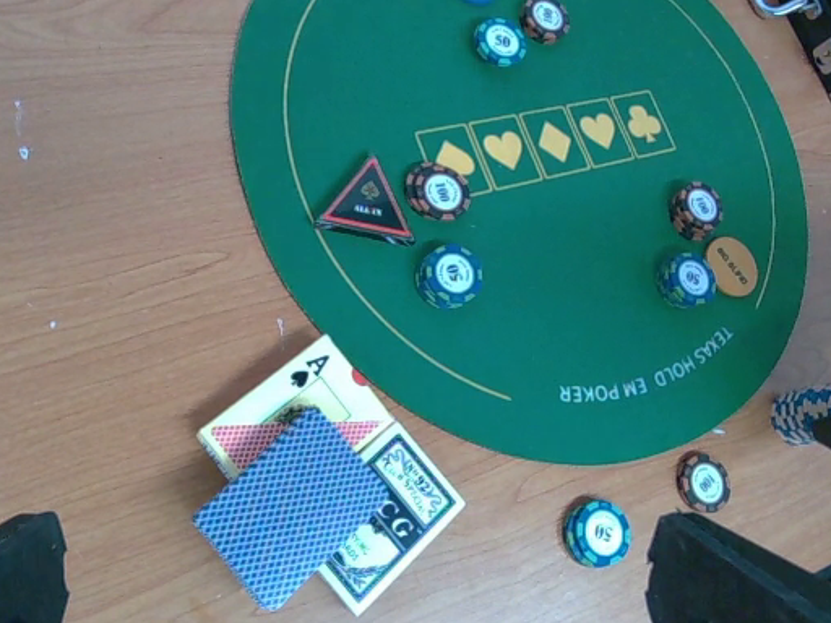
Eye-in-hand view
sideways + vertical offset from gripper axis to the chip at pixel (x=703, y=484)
24.1 cm right, 21.3 cm down
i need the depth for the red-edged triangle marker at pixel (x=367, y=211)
41.3 cm
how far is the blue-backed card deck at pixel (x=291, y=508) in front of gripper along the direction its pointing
18.7 cm
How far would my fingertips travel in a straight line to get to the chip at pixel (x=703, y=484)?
42.6 cm
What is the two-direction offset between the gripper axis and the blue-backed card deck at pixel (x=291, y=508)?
3.4 cm left, 15.4 cm down
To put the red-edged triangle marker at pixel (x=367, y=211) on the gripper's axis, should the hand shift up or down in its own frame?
down
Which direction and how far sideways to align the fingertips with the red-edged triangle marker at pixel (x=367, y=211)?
0.7 cm right
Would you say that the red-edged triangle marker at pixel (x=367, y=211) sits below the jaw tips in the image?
no
